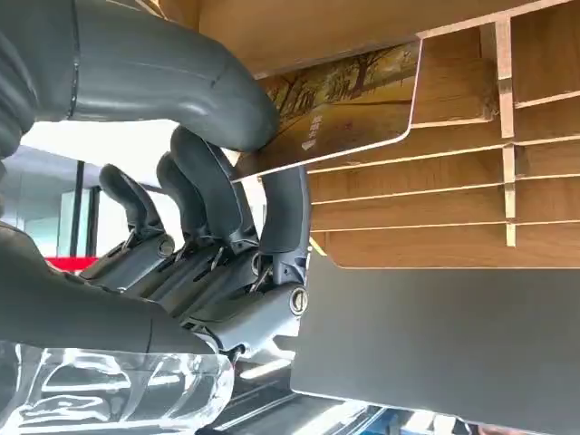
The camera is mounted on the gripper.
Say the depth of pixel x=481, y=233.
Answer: Roughly 8.1 inches
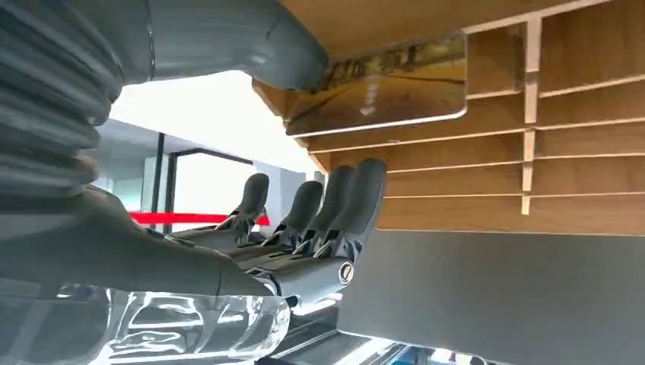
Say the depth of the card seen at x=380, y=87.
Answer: Roughly 4.0 inches
